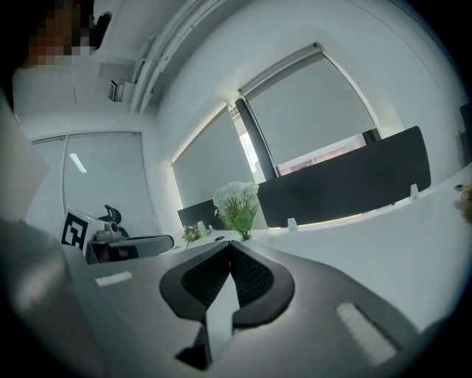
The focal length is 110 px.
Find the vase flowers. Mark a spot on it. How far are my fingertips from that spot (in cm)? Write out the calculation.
Where the fingertips would meet: at (227, 239), depth ≈ 10.7 cm
Vase flowers: at (237, 204), depth ≈ 28.9 cm
Forward = object depth - fingertip depth = 28.9 - 10.7 = 18.2 cm
Right of the fingertips ≈ 1.6 cm
Down from the fingertips ≈ -0.8 cm
Distance = sqrt(forward^2 + right^2 + down^2) = sqrt(18.2^2 + 1.6^2 + (-0.8)^2) = 18.3 cm
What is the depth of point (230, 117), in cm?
80.3
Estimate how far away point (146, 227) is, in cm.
118.1
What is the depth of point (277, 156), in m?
0.696
